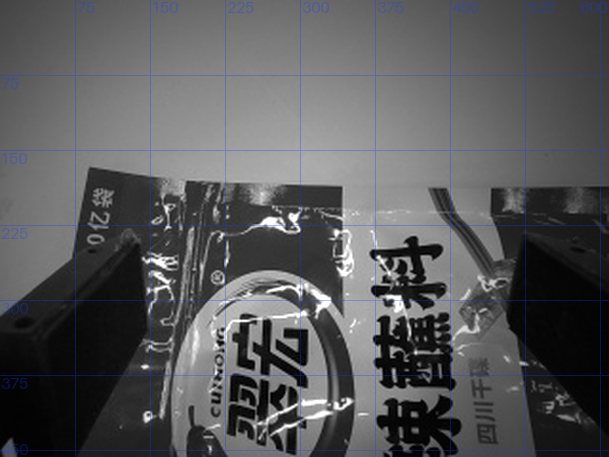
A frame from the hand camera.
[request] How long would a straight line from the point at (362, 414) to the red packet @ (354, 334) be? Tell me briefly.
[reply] 3 cm or so.
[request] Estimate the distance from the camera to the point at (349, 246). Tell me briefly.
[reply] Somewhere near 16 cm.
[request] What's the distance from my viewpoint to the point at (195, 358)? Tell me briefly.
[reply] 14 cm or so.
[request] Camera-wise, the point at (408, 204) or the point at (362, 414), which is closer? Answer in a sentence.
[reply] The point at (362, 414) is closer to the camera.
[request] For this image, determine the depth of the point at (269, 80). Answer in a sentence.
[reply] I'd say 21 cm.
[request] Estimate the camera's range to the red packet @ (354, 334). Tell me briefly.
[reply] Roughly 15 cm.
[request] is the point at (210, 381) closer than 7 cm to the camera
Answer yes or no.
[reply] No.
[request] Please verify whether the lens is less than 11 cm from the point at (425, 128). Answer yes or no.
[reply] No.
